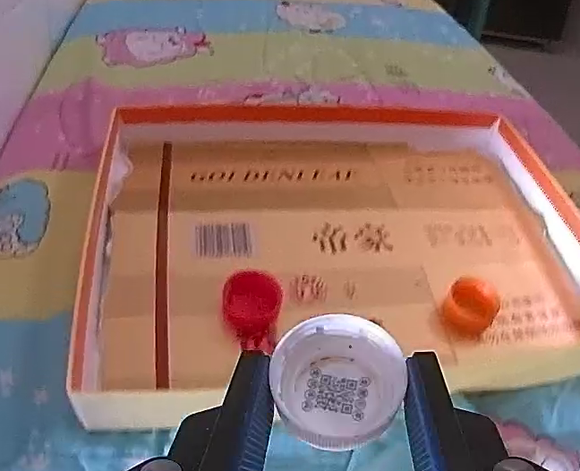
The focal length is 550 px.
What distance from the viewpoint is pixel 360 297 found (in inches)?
11.91

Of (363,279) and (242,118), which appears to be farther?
(242,118)

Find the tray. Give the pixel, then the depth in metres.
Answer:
[263, 208], 0.345 metres

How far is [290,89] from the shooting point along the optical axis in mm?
484

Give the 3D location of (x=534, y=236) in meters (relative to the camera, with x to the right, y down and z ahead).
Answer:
(0.169, 0.001, 0.357)

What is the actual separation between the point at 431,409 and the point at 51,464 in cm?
18.9

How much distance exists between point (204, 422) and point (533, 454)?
0.199 m

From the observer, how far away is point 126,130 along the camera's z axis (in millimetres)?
383

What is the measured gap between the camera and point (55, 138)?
0.397m

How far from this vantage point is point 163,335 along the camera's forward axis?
0.272m

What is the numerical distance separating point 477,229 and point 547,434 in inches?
5.98

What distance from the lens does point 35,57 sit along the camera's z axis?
1.593 feet

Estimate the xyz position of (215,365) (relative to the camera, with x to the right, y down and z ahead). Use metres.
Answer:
(-0.037, 0.063, 0.263)

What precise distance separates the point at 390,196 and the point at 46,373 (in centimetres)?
24.4

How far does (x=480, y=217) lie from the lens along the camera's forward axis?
36.2 centimetres

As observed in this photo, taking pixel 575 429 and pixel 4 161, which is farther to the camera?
pixel 4 161

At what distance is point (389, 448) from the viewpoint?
9.12 inches
